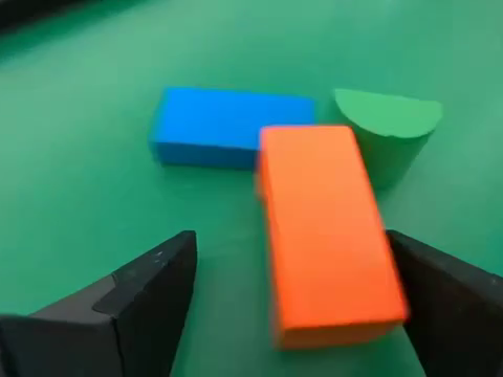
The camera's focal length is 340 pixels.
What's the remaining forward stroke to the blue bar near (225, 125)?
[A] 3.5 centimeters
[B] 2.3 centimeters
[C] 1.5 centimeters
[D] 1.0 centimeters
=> [A] 3.5 centimeters
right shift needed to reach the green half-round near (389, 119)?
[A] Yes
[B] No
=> [A] Yes
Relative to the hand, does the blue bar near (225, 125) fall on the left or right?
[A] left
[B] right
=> [A] left
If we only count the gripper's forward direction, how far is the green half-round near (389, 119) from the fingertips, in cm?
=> 1.8 centimeters
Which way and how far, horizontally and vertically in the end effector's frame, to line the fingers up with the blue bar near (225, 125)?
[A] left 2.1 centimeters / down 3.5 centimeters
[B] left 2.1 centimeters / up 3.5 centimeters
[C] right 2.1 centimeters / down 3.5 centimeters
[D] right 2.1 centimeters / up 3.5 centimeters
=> [B] left 2.1 centimeters / up 3.5 centimeters
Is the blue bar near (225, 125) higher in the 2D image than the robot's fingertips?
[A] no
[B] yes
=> [B] yes
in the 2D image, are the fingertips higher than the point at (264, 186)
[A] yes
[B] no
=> [B] no
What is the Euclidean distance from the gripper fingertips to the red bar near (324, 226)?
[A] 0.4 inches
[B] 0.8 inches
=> [B] 0.8 inches
